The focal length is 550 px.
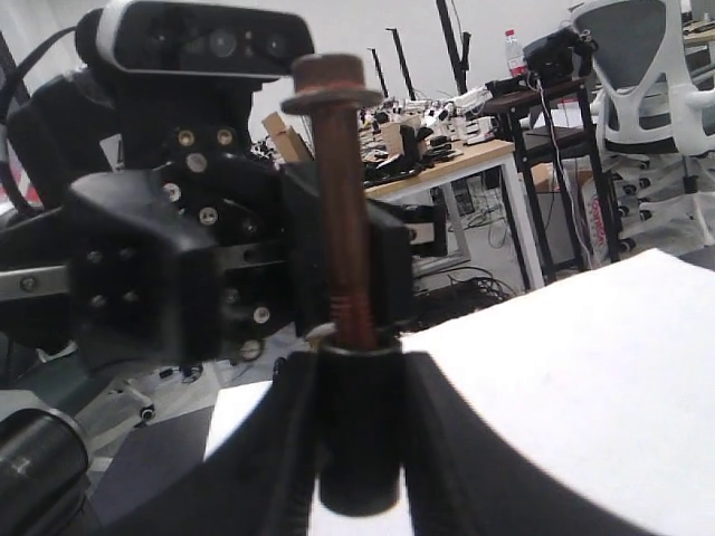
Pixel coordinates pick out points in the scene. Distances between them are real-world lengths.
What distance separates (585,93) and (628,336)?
158.9cm

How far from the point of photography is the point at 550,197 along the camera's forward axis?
2.285 meters

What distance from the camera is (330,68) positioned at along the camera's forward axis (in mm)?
100

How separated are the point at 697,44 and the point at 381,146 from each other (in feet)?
6.208

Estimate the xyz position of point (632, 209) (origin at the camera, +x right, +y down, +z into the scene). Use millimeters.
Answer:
(1338, -162, 2693)

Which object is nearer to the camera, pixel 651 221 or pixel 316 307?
pixel 316 307

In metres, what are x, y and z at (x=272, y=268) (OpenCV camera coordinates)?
(-0.030, 0.009, 0.188)

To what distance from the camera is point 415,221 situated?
198mm

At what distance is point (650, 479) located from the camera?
0.386 meters

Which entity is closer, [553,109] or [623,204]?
[553,109]

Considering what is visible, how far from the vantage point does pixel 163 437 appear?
66.3cm

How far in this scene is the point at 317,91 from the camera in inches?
3.94

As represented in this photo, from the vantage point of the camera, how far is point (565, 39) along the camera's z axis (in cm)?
186.0

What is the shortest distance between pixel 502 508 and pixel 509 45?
2.207 meters

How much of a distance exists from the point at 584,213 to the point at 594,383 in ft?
6.461

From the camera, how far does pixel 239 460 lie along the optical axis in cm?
7.6

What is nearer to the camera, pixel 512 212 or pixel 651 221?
pixel 512 212
